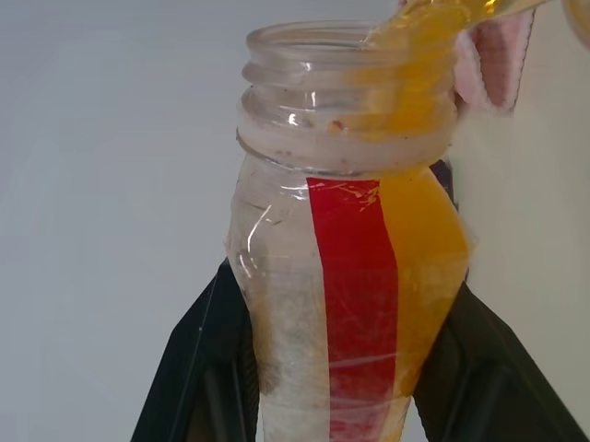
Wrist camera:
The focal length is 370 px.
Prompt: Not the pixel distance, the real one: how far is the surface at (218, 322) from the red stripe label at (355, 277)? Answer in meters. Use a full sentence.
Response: The red stripe label at (355, 277) lies at a distance from the surface at (218, 322) of about 0.025 m.

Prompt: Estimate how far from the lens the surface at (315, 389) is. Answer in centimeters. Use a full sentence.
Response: The depth of the surface at (315, 389) is 7.1 cm.

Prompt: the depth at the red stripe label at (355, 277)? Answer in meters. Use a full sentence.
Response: The z-distance from the camera to the red stripe label at (355, 277) is 0.058 m.

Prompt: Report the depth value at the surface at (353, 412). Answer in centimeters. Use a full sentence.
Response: The camera sees the surface at (353, 412) at a depth of 7.4 cm.

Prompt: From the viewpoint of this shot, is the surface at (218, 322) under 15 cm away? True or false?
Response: true

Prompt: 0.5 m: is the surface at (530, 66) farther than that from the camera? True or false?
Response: false

